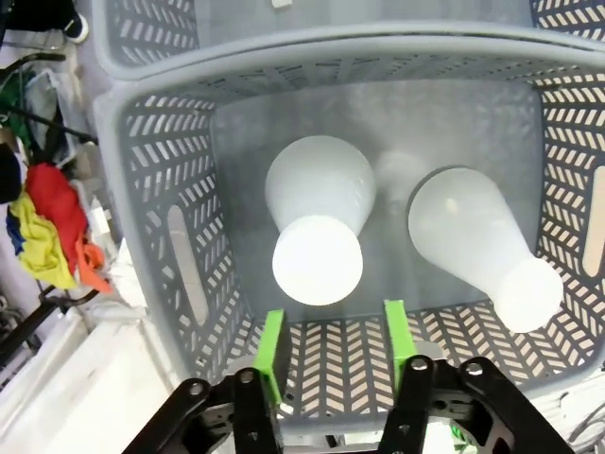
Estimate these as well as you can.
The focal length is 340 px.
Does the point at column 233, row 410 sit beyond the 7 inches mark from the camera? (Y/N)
N
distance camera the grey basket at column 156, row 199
Roughly 7.1 inches
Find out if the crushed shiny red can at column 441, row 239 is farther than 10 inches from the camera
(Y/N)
There isn't a crushed shiny red can in this view.
